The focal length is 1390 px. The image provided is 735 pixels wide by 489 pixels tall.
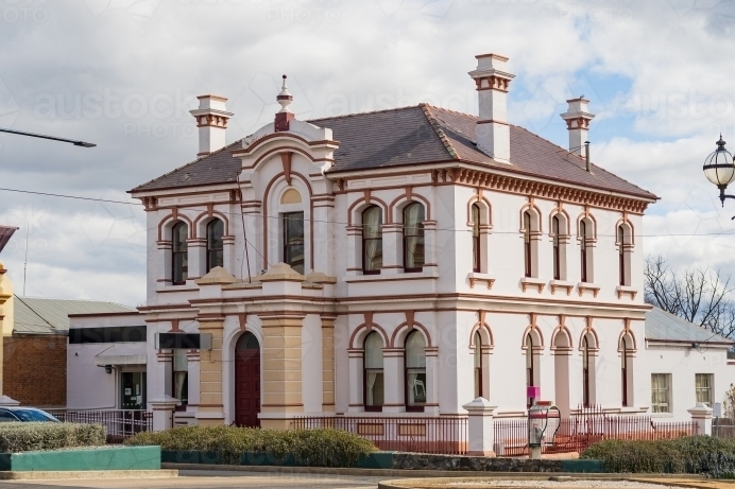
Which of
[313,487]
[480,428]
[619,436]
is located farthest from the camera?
[619,436]

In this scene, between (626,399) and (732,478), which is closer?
(732,478)

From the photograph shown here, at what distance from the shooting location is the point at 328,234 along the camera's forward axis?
4019 cm

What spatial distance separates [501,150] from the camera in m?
40.1

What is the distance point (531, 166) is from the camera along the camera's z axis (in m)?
41.7

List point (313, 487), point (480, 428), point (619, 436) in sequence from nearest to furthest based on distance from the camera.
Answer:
point (313, 487) → point (480, 428) → point (619, 436)

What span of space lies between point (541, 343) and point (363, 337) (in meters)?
5.59

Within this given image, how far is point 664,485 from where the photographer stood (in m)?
22.4

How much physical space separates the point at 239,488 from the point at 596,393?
68.8ft

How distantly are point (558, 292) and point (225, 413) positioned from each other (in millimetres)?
10738

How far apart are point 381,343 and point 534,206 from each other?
628 cm

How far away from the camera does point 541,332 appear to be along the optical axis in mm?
41442

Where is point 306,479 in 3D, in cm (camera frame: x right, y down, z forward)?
(-125, 485, 2846)

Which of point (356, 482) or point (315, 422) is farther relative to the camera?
point (315, 422)

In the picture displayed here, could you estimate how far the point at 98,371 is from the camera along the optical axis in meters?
47.7

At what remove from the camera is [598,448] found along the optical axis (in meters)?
31.2

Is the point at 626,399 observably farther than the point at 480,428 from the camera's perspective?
Yes

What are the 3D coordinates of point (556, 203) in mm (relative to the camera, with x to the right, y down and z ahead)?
(5719, -1255, 42318)

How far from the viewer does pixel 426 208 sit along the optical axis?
3853 centimetres

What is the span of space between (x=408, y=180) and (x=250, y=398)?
25.4 ft

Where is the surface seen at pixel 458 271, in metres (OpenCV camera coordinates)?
(2.49, 0.73, 38.22)

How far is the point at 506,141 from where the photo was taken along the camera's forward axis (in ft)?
133

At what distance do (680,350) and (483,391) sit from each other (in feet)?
48.4
